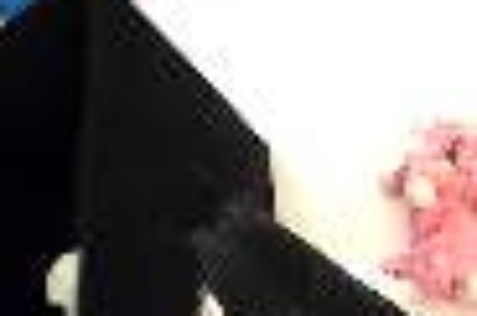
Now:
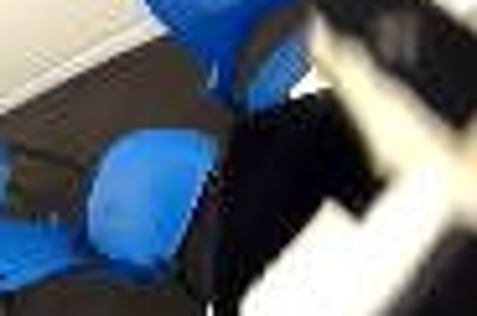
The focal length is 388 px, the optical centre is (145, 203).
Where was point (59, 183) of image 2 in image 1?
out of view
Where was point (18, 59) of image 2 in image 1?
out of view
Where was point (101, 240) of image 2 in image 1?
out of view
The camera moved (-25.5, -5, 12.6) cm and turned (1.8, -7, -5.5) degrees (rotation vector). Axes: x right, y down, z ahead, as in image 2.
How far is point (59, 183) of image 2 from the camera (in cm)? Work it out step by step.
Same point in image 1: out of view, so can't triangulate
Depth by eye ≈ 254.9 cm
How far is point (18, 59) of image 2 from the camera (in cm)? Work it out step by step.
Same point in image 1: out of view, so can't triangulate
Depth by eye ≈ 281.8 cm
